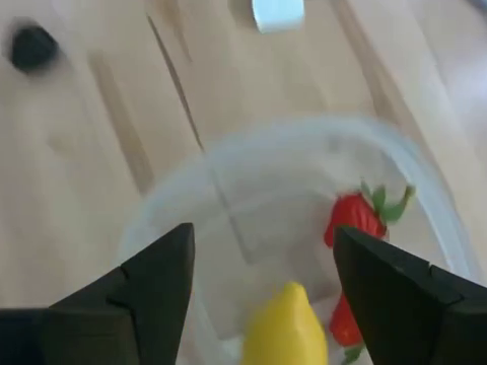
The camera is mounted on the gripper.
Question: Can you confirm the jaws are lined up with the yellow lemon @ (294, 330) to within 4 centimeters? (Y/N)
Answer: N

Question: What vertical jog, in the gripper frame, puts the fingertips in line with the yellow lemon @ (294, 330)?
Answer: Down 7 centimeters

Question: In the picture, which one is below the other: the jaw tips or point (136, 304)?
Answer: Point (136, 304)

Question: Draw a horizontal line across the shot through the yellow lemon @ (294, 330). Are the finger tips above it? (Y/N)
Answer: Y

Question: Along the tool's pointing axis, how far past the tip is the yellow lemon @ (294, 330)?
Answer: Approx. 3 centimeters

